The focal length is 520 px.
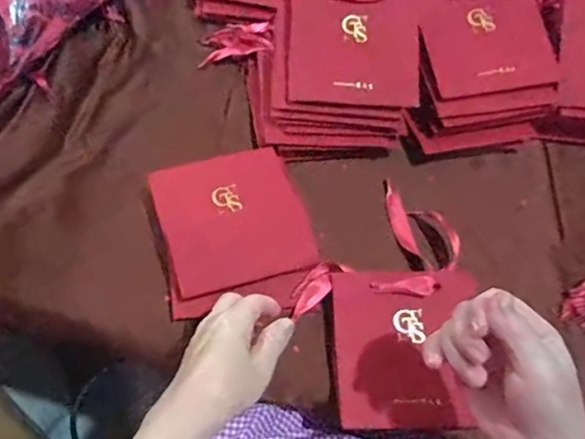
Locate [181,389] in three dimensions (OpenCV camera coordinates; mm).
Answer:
(-79, 120, 361)

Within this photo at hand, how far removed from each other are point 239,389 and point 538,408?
0.190 metres

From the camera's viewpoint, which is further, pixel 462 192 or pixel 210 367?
pixel 462 192

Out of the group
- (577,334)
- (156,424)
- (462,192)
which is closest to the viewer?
(156,424)

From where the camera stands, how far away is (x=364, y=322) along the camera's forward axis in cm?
49.9

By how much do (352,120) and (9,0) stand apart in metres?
0.403

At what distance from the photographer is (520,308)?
0.368 m

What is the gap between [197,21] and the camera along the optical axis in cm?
70.3

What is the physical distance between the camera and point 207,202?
0.521 m

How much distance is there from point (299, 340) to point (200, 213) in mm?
157

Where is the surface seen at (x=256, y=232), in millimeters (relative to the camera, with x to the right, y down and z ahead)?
(-38, 13, 517)

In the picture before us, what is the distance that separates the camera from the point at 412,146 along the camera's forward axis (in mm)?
613

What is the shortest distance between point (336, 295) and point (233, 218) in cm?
12.5

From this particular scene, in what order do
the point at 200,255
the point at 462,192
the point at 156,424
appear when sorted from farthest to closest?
the point at 462,192
the point at 200,255
the point at 156,424

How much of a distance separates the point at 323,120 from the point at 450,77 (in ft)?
0.488

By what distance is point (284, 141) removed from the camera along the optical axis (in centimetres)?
58.7

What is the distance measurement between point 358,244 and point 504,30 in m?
0.308

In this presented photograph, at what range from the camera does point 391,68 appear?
1.922 feet

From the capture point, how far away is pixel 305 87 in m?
0.571

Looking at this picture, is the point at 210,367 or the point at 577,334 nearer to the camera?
the point at 210,367

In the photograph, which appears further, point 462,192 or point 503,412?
point 462,192

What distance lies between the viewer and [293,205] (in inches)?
20.95

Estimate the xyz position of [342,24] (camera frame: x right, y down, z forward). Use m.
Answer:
(0.052, -0.215, 0.587)
